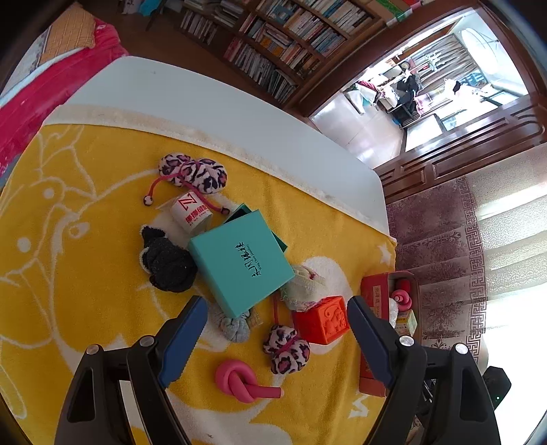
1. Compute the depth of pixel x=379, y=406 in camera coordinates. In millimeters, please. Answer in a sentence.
The camera sees pixel x=379, y=406 at a depth of 321 millimeters.
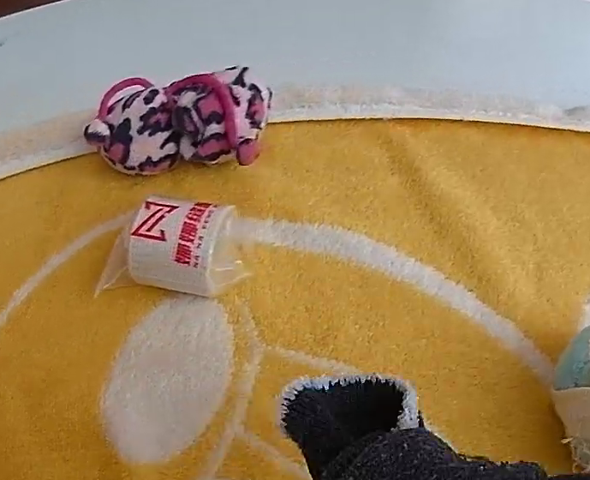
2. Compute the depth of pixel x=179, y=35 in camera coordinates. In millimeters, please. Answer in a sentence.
The camera sees pixel x=179, y=35 at a depth of 354 millimeters.
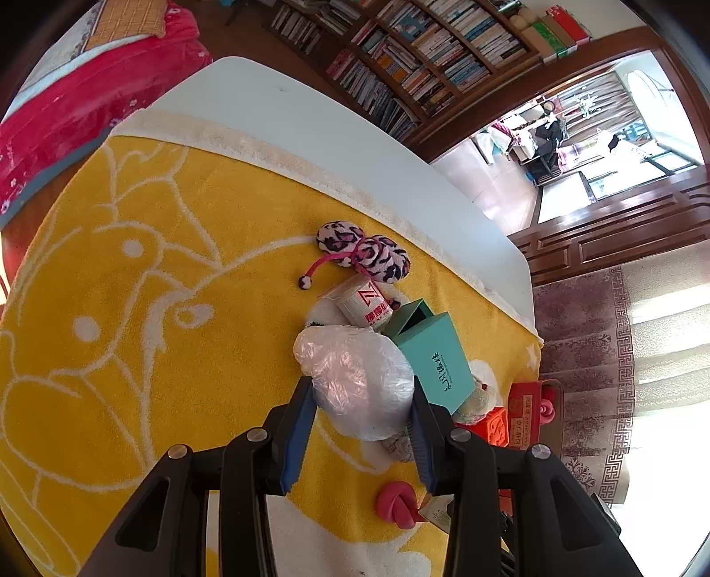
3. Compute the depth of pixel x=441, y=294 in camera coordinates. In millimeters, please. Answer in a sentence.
The camera sees pixel x=441, y=294 at a depth of 349 millimeters.
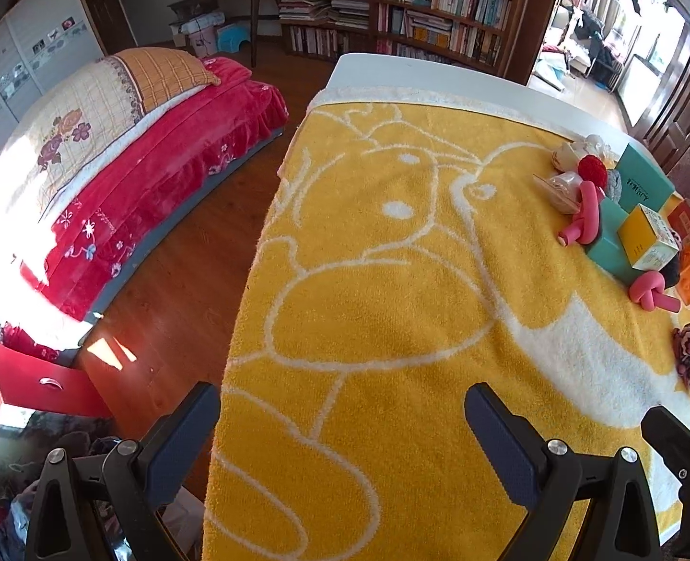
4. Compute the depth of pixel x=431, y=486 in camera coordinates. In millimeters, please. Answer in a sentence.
The camera sees pixel x=431, y=486 at a depth of 138 millimeters.
